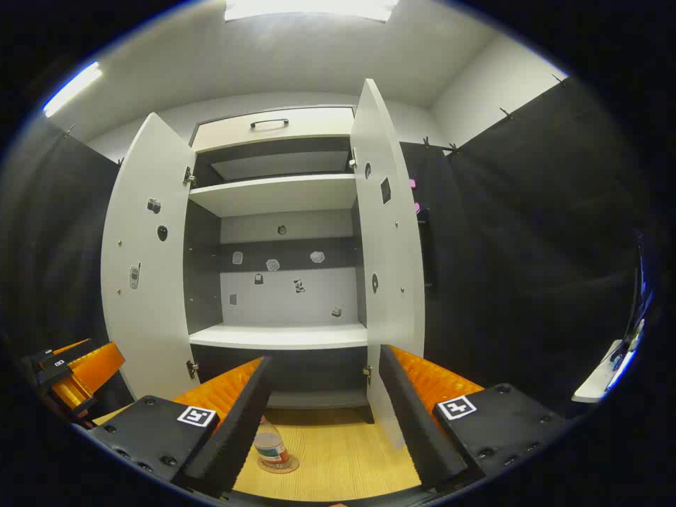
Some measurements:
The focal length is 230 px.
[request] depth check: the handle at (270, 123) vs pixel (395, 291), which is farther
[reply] The handle at (270, 123), by depth.
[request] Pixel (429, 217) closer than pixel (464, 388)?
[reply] nope
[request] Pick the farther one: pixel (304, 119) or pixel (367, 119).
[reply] That's pixel (304, 119).
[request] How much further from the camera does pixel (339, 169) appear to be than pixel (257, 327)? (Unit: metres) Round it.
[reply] Pixel (339, 169) is 0.14 meters farther back.
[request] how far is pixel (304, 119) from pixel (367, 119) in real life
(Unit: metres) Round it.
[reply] roughly 0.29 meters
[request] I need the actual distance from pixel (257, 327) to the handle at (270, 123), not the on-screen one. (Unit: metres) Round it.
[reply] Roughly 0.76 meters in a straight line.
